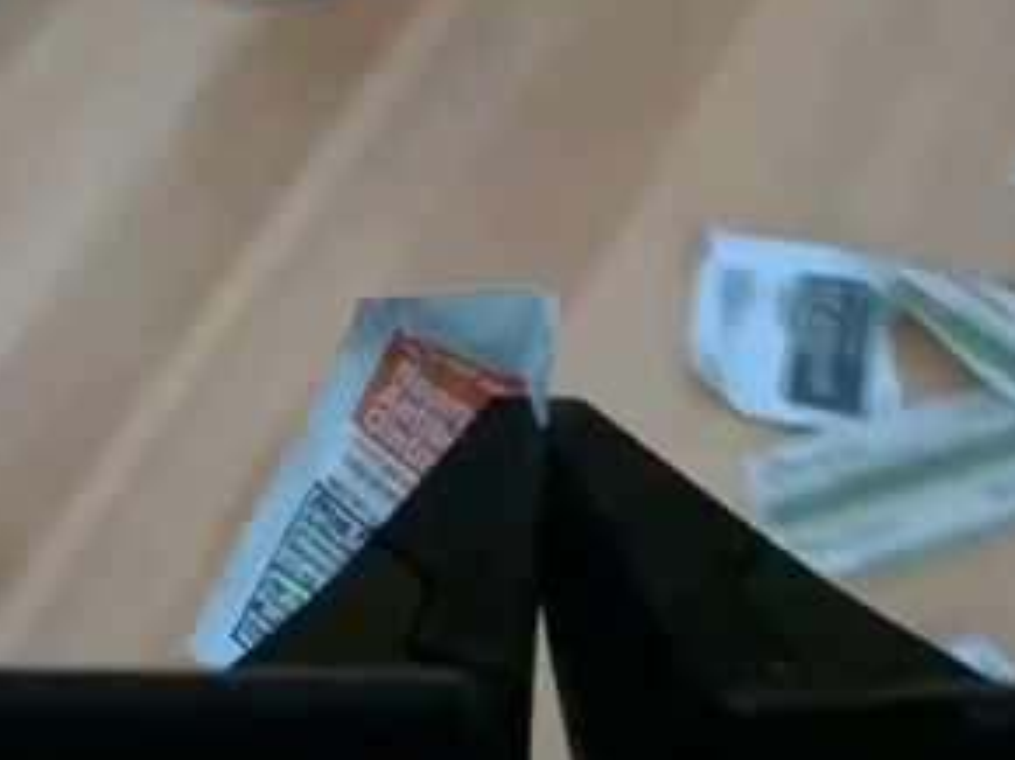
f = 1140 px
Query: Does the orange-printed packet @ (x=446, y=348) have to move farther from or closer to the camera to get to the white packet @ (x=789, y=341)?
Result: farther
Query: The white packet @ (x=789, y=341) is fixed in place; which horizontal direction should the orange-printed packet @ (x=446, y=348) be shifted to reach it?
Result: right
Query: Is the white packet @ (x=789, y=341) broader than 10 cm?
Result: No
